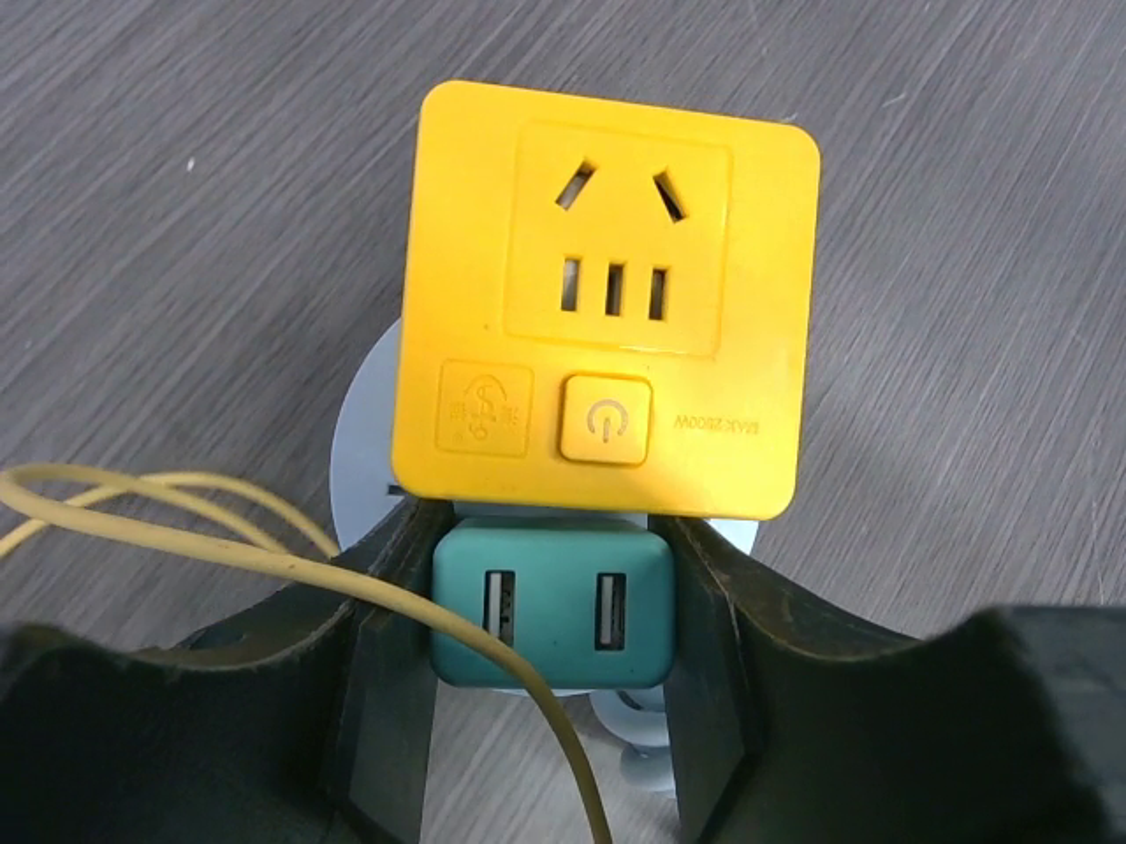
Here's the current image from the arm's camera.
### Determine the vector, in mm, from the camera's origin to the teal USB charger, with components along x right, y down, z forward.
(2, 27, 110)

### Identify the plug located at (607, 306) and give its position relative to the camera as x, y, z in mm, using the axes x right, y down, z forward.
(6, -17, 100)

